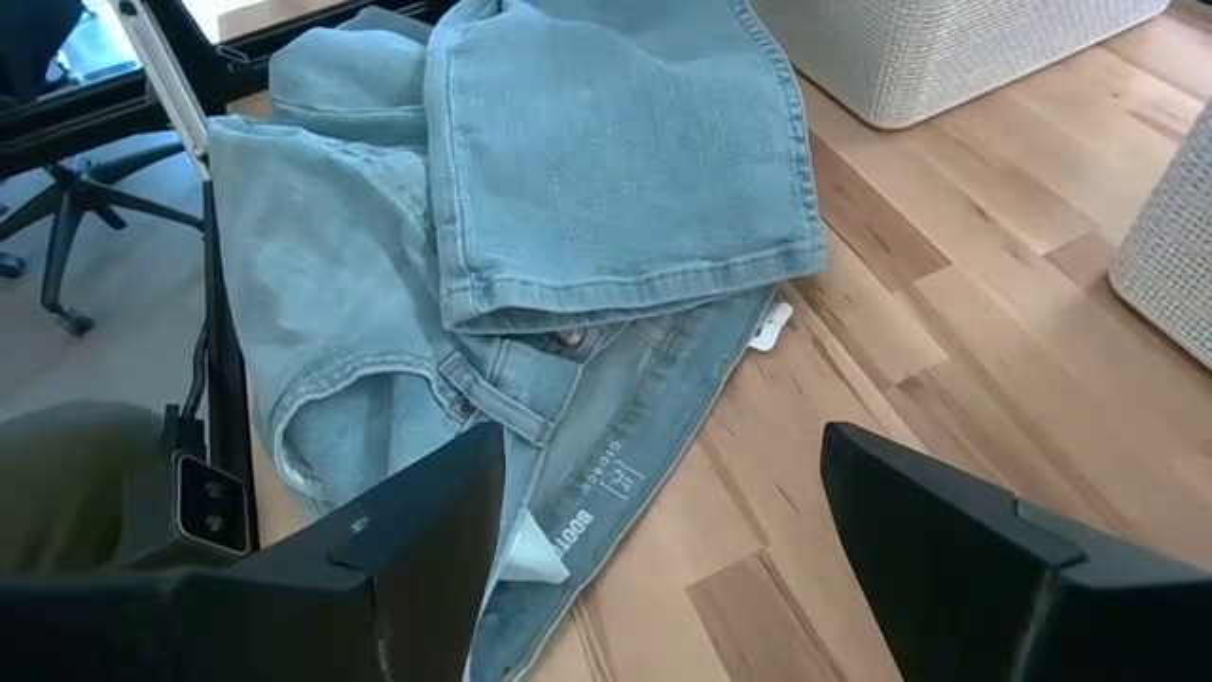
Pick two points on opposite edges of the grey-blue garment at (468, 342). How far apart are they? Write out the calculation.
True size: about 26.2 cm
Opposite edges: (253, 375), (770, 296)
Size in pixels = sqrt((770 - 253)^2 + (375 - 296)^2) = 523 px
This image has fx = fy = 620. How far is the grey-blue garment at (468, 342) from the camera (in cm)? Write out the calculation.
Depth = focal length * true size / size in pixels = 620 * 26.2 / 523 = 31.1 cm
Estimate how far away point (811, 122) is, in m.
0.444
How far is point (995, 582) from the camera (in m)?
0.066
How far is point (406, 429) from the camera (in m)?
0.269
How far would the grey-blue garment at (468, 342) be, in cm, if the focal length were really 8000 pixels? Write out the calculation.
Depth = focal length * true size / size in pixels = 8000 * 26.2 / 523 = 400.8 cm
